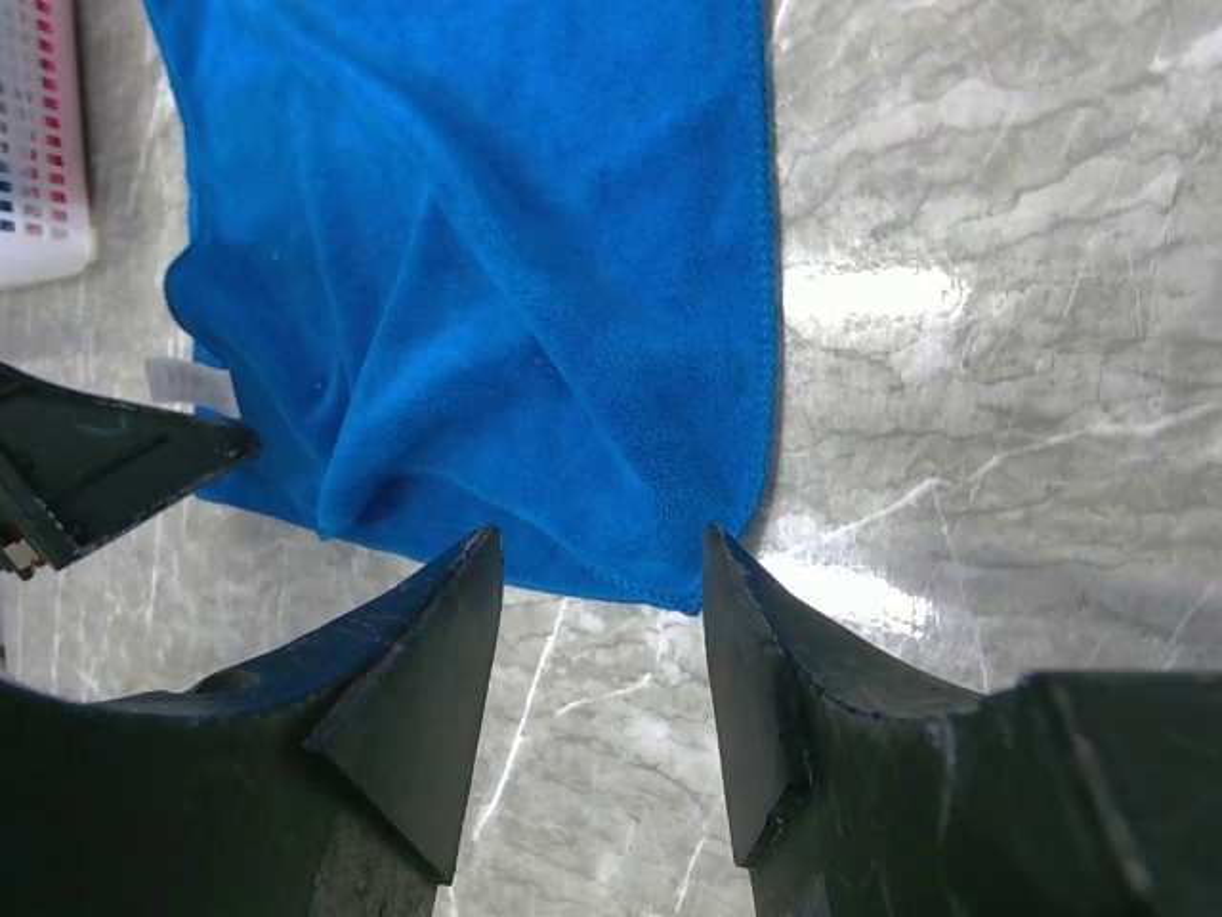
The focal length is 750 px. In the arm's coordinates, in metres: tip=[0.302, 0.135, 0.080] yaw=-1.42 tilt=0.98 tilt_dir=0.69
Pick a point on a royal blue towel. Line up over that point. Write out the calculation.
Royal blue towel: pixel (422, 363)
Spot straight below the gripper: (760, 507)
Offset right in the image ~ -0.117 m
Offset up in the image ~ 0.041 m
Image right, in the arm's axes = (cos(yaw), sin(yaw)) = (cos(-1.42), sin(-1.42)) = (0.150, -0.989)
Image up, in the arm's axes = (-sin(yaw), cos(yaw)) = (0.989, 0.150)
Move = offset right * image right + offset up * image up = -0.117 * (0.150, -0.989) + 0.041 * (0.989, 0.150) = (0.023, 0.122) m
Target = tip + move = (0.302, 0.135) + (0.023, 0.122) = (0.325, 0.257) m
Distance to move = sqrt(0.023**2 + 0.122**2) = 0.124 m
Already lined up (within 0.02 m)? 0.124 >= 0.02, so no
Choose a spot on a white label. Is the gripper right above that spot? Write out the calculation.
White label: pixel (176, 381)
Spot straight below the gripper: (760, 507)
Offset right in the image ~ -0.289 m
Offset up in the image ~ 0.038 m
Image right, in the arm's axes = (cos(yaw), sin(yaw)) = (cos(-1.42), sin(-1.42)) = (0.150, -0.989)
Image up, in the arm's axes = (-sin(yaw), cos(yaw)) = (0.989, 0.150)
Move = offset right * image right + offset up * image up = -0.289 * (0.150, -0.989) + 0.038 * (0.989, 0.150) = (-0.006, 0.292) m
Target = tip + move = (0.302, 0.135) + (-0.006, 0.292) = (0.296, 0.427) m
Distance to move = sqrt((-0.006)**2 + 0.292**2) = 0.292 m
Lined up (within 0.02 m)? 0.292 >= 0.02, so no
